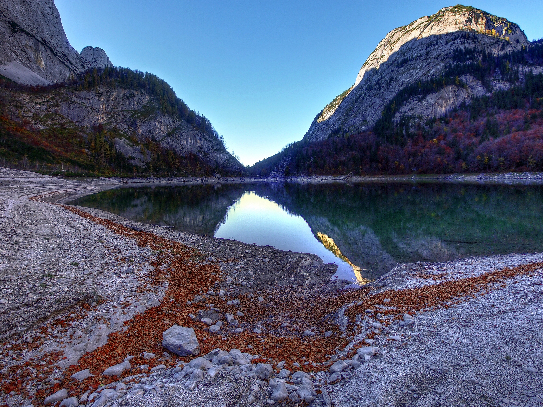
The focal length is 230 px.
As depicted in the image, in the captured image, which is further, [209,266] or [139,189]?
[139,189]

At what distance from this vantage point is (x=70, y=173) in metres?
74.8

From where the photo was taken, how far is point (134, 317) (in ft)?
21.3

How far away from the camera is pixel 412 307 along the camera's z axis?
6.96 m

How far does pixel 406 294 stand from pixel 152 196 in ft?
175

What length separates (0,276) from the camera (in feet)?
24.4

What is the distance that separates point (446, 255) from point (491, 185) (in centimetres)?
6713

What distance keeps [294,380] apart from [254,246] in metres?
13.1

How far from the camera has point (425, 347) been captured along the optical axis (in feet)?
16.2

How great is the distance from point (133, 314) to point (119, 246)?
7.74m

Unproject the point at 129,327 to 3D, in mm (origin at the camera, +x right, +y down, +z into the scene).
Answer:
(-3737, 3284, 5949)

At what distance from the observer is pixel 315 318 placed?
310 inches

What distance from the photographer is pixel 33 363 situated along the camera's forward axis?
14.0 ft

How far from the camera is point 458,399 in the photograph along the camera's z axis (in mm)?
3470

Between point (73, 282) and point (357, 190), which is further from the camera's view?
point (357, 190)

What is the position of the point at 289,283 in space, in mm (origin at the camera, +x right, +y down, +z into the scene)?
(893, 3946, 11065)

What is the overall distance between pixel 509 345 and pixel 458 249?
13496 millimetres

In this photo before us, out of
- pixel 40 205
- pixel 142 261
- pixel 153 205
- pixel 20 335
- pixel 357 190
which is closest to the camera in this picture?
pixel 20 335

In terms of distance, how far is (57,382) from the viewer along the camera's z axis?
12.6ft

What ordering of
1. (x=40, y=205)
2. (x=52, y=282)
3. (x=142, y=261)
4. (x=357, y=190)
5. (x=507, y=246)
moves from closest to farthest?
(x=52, y=282) → (x=142, y=261) → (x=507, y=246) → (x=40, y=205) → (x=357, y=190)

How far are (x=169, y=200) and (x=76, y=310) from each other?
41139 millimetres

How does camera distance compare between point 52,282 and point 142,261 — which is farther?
point 142,261

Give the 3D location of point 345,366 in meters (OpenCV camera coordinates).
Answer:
(1.48, 3.26, 4.51)
